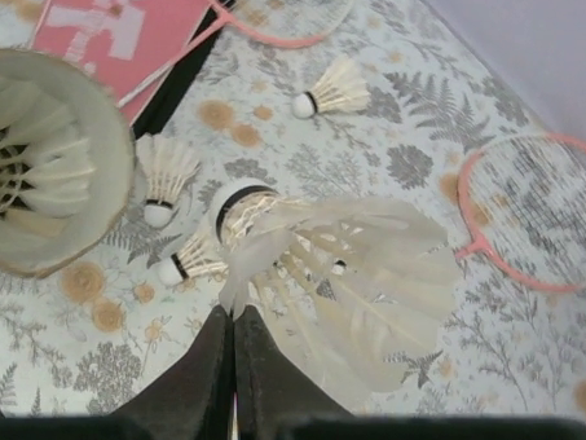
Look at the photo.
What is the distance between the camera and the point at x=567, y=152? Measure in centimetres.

The z-distance from the camera to the point at x=567, y=152 is 74.6 cm.

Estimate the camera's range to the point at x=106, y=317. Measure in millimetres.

In camera coordinates, the point at x=106, y=317 has a depth of 489 mm.

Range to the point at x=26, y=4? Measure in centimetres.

The distance between the lens and the point at x=26, y=4 is 61.1 cm.

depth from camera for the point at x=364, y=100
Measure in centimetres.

The camera sees the point at x=364, y=100 at a depth of 64.5 cm.

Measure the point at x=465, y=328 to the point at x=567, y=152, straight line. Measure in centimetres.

The vector from the point at x=465, y=328 to the point at x=567, y=152 has a length of 30.2 cm.

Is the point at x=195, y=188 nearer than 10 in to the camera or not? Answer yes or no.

No

